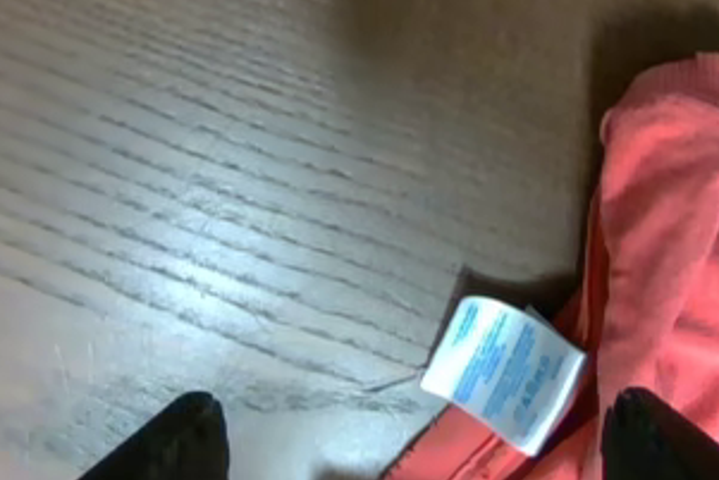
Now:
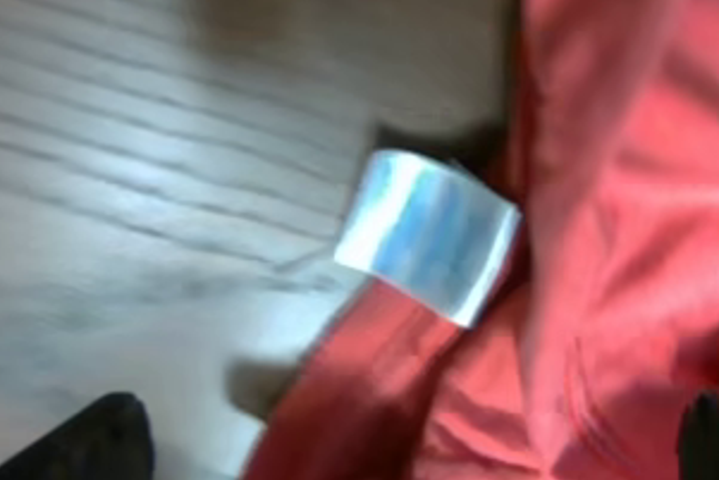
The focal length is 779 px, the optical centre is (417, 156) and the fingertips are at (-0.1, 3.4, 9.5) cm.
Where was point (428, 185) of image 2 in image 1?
[508, 327]
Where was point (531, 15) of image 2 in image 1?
[606, 198]
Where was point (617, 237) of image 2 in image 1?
[673, 391]
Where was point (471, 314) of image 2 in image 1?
[538, 445]
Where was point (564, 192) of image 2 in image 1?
[628, 349]
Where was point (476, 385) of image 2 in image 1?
out of view
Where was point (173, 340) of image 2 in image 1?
[271, 445]
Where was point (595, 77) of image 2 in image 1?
[659, 254]
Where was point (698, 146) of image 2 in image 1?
out of view
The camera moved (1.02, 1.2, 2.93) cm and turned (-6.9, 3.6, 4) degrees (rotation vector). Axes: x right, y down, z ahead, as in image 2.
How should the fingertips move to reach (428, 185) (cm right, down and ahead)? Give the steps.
In image 1: (508, 327)
Lens distortion: small
With the camera's turn undone = (508, 327) rotated by (6.9, -3.6, -4) degrees = (466, 225)
Parallax in y = 225 − 185 = 40 px
Pixels from centre = 225 − 156 = 69 px
Depth = (focal length × move down − pixels from centre × move ahead) ÷ parallax = (779 × 1.2 − 69 × 2.93) ÷ 40 = (934.8 − 202.17) ÷ 40 = 732.63 ÷ 40 = 18.3 cm
Right of the camera = (x − centre x) × depth ÷ focal length = (428 − 417) × 18.3 ÷ 779 = 0.3 cm
Down from the camera = (y − centre y) × depth ÷ focal length = (185 − 156) × 18.3 ÷ 779 = 0.7 cm
From the fingertips = (right, down, depth) − fingertips = (0.3, 0.7, 18.3) − (-0.1, 3.4, 9.5) = (0.4, -2.7, 8.8) cm
Between the fingers? no
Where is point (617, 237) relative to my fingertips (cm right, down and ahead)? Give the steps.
In image 1: (673, 391)
Lens distortion: small
With the camera's turn undone = (673, 391) rotated by (6.9, -3.6, -4) degrees = (626, 273)
Parallax in y = 273 − 237 = 36 px
Pixels from centre = 273 − 156 = 117 px
Depth = (focal length × move down − pixels from centre × move ahead) ÷ parallax = (779 × 1.2 − 117 × 2.93) ÷ 36 = (934.8 − 342.81) ÷ 36 = 591.99 ÷ 36 = 16.4 cm
Right of the camera = (x − centre x) × depth ÷ focal length = (617 − 417) × 16.4 ÷ 779 = 4.2 cm
Down from the camera = (y − centre y) × depth ÷ focal length = (237 − 156) × 16.4 ÷ 779 = 1.7 cm
From the fingertips = (right, down, depth) − fingertips = (4.2, 1.7, 16.4) − (-0.1, 3.4, 9.5) = (4.3, -1.7, 6.9) cm
Between the fingers? no
